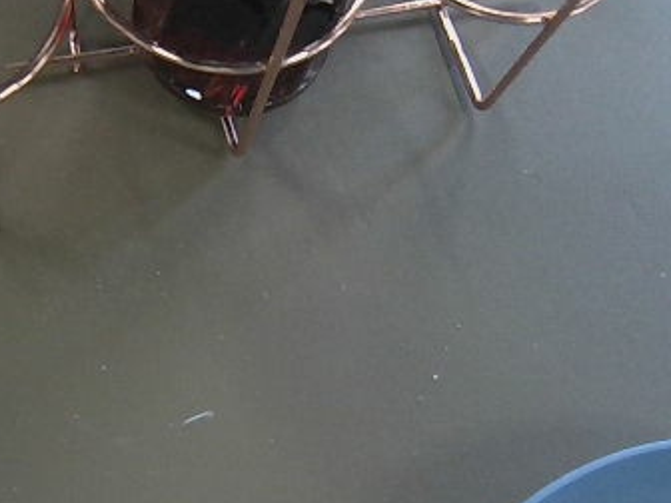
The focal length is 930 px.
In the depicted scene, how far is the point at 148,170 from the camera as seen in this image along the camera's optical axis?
29.7 centimetres

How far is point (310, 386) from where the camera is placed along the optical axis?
0.939 ft

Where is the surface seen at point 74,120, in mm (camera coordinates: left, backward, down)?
(84, -296, -42)

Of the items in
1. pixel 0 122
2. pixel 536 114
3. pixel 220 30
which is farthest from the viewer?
pixel 536 114

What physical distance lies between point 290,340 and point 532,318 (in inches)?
3.25

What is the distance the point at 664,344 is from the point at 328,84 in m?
0.144

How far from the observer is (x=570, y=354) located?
31.2 cm

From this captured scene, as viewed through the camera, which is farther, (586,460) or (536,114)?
(536,114)

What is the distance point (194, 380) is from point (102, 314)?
3.4cm

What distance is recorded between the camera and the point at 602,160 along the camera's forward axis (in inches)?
13.44

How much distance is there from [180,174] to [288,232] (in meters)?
0.040

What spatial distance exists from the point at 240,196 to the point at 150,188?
2.9 centimetres

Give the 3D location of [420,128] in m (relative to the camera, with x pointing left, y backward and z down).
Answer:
(-0.029, -0.327, -0.042)

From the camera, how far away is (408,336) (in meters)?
0.300

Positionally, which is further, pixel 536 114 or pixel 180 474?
pixel 536 114

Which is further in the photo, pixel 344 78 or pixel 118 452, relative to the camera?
pixel 344 78

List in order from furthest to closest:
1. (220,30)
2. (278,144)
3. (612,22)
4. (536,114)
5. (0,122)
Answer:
(612,22)
(536,114)
(278,144)
(0,122)
(220,30)

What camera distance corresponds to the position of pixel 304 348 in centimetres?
29.0

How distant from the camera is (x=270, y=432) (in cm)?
27.8

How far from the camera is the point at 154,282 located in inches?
11.22

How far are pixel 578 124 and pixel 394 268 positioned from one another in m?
0.092

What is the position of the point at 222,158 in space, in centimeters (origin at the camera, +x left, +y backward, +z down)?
(3.7, -30.5, -3.1)

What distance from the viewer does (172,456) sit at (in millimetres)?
268
